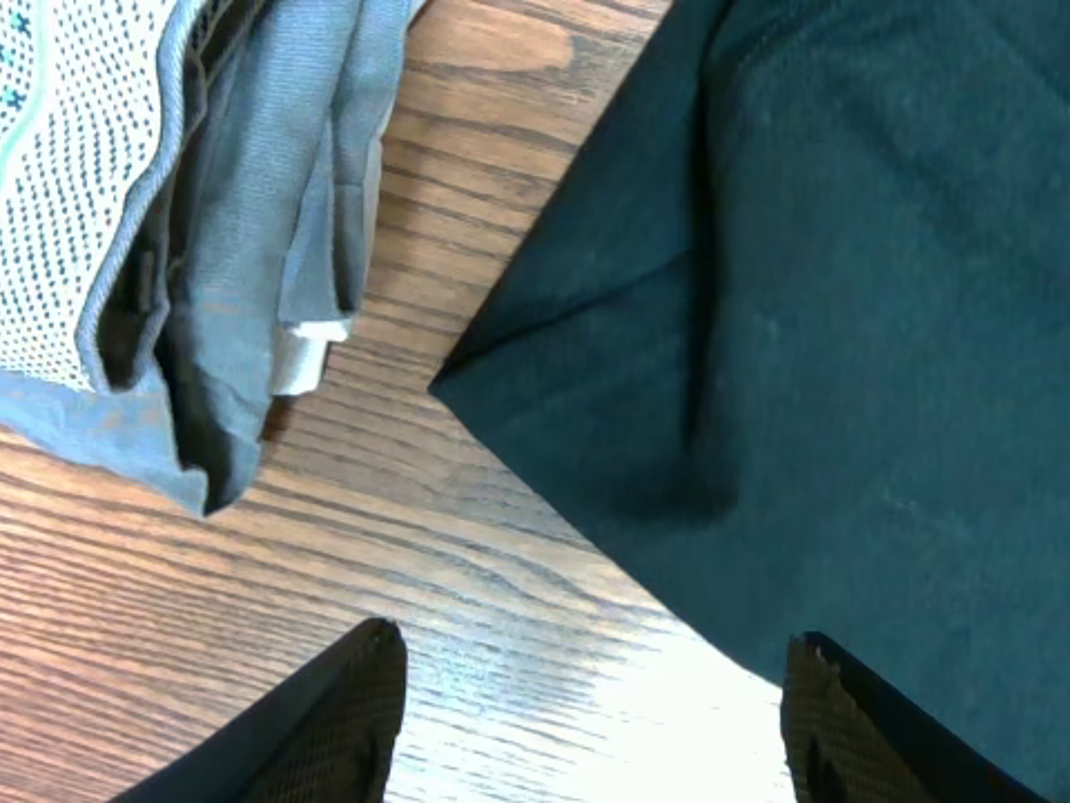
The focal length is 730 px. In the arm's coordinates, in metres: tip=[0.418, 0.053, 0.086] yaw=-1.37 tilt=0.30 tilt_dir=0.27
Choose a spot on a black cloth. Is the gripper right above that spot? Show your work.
Black cloth: at (879, 358)
Where the gripper would land: (602, 479)
Offset right in the image ≈ 0.069 m
Offset up in the image ≈ 0.032 m
Image right, in the arm's axes = (cos(yaw), sin(yaw)) = (cos(-1.37), sin(-1.37)) = (0.199, -0.980)
Image up, in the arm's axes = (-sin(yaw), cos(yaw)) = (0.980, 0.199)
Move = offset right * image right + offset up * image up = 0.069 * (0.199, -0.980) + 0.032 * (0.980, 0.199) = (0.045, -0.061) m
New position = tip + move = (0.418, 0.053) + (0.045, -0.061) = (0.463, -0.008) m
Length of the move = sqrt(0.045^2 + (-0.061)^2) = 0.076 m
Lined up (within 0.02 m)? 0.076 >= 0.02, so no
